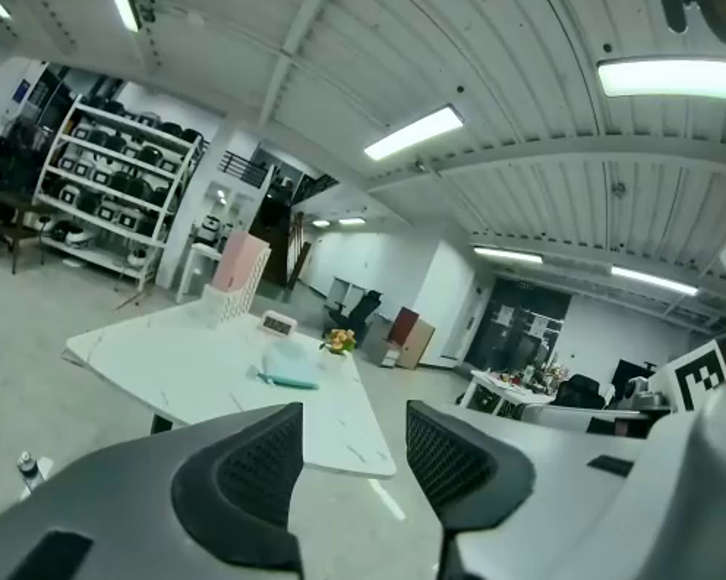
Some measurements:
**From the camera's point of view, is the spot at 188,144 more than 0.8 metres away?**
yes

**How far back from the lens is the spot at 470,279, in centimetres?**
The spot at 470,279 sits about 440.9 centimetres away.

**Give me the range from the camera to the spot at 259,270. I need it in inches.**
32.9 inches.

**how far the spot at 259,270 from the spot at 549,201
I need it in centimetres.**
It comes to 318.1 centimetres.

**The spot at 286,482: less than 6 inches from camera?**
yes

